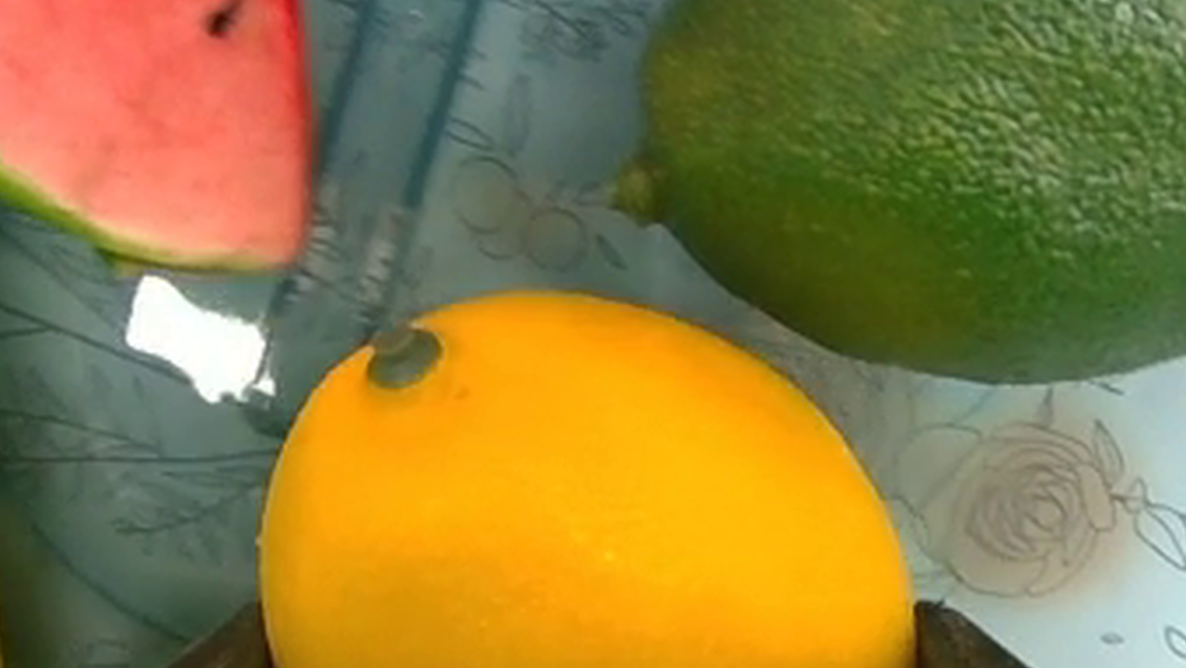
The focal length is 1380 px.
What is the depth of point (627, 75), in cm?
17.2
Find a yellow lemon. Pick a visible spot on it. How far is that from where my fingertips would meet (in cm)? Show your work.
Where the fingertips would meet: pixel (607, 636), depth ≈ 14.9 cm
Yellow lemon: pixel (593, 603), depth ≈ 11.4 cm
Forward = object depth - fingertip depth = 11.4 - 14.9 = -3.5 cm
Right of the fingertips ≈ -0.1 cm
Down from the fingertips ≈ -0.7 cm
Straight-line distance = sqrt(forward^2 + right^2 + down^2) = sqrt((-3.5)^2 + (-0.1)^2 + (-0.7)^2) = 3.6 cm
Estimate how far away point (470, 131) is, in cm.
17.3
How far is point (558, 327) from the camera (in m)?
0.12
